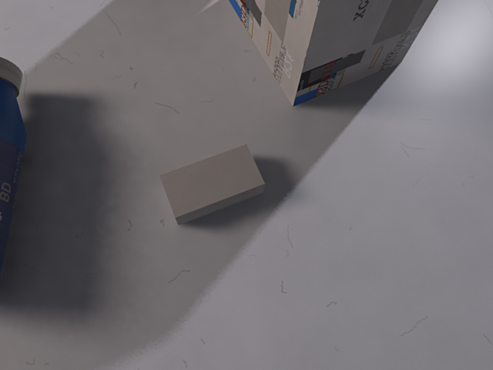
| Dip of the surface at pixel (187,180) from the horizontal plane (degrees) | 0 |
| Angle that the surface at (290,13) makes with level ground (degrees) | 90 |
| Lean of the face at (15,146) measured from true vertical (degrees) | 7 |
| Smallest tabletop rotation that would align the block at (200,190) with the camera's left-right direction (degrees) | 23 |
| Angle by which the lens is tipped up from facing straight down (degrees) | 22 |
